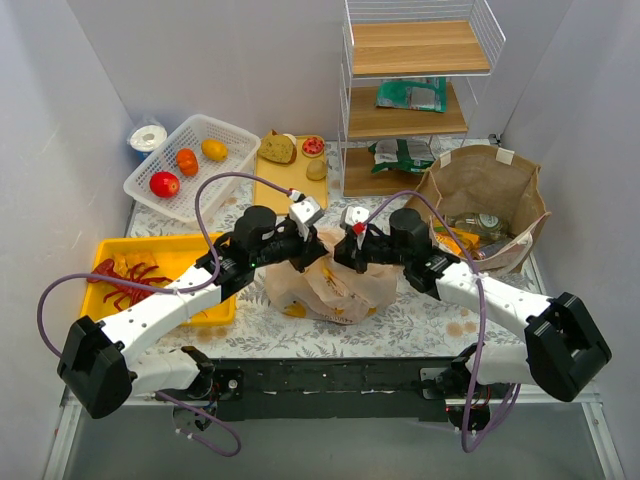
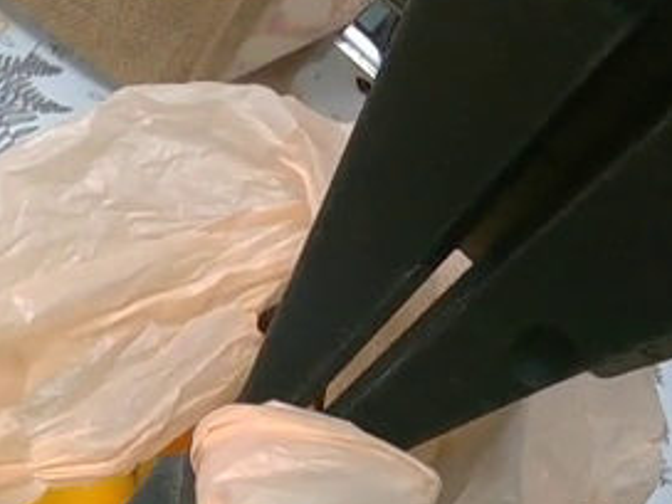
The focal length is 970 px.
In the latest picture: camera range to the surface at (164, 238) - 205 millimeters
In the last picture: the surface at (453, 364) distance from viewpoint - 129 millimeters
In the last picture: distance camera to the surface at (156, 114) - 230 millimeters
